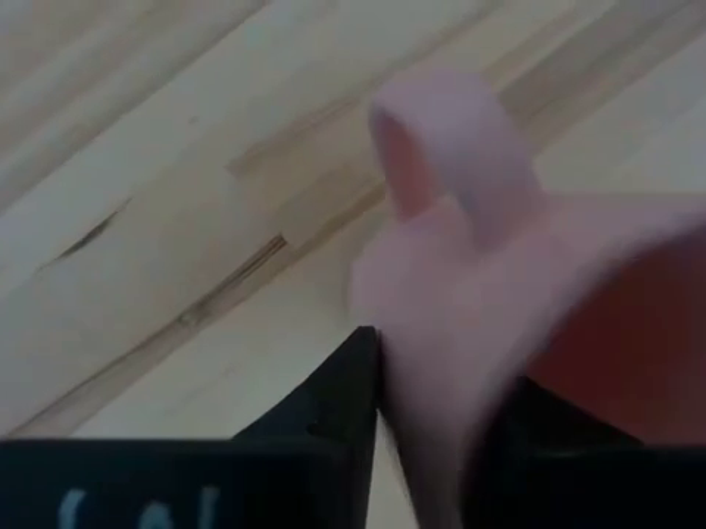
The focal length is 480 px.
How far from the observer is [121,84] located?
151 mm

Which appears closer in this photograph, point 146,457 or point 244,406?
point 146,457

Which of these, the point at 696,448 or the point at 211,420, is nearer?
the point at 696,448

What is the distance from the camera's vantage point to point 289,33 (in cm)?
15.4

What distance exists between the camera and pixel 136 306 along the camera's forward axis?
0.163 meters

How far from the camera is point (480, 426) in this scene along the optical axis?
0.233 feet

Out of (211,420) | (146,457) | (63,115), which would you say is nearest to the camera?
(146,457)

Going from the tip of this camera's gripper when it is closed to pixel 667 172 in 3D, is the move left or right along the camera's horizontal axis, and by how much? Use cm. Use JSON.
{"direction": "right", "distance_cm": 10.5}

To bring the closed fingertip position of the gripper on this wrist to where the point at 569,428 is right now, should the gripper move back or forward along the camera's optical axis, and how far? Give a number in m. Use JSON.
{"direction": "back", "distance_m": 0.048}

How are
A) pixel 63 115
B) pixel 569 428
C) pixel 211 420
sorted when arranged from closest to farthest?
1. pixel 569 428
2. pixel 63 115
3. pixel 211 420

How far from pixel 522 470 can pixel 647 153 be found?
0.524ft

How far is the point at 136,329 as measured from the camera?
0.539 ft

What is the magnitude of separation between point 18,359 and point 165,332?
4.9 cm

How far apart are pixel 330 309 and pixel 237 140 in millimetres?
65

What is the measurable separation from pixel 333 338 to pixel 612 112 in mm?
130

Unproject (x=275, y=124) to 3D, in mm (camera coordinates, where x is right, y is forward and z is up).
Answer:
(-25, 158, 46)

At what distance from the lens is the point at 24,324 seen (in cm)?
16.0

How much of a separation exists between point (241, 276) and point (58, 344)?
0.216 feet

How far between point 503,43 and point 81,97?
13.9cm

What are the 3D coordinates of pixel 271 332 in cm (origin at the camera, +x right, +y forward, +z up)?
(-2.9, 16.9, -2.4)

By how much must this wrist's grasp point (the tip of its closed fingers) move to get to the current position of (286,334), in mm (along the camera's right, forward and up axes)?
(-37, 61, -5)

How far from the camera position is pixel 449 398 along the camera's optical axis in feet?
0.271

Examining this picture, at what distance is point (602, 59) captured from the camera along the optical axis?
0.542ft

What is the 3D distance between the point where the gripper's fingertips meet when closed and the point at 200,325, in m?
0.087

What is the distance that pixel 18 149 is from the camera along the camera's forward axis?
151 mm

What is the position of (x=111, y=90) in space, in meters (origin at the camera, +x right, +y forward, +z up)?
(-0.076, 0.151, 0.055)
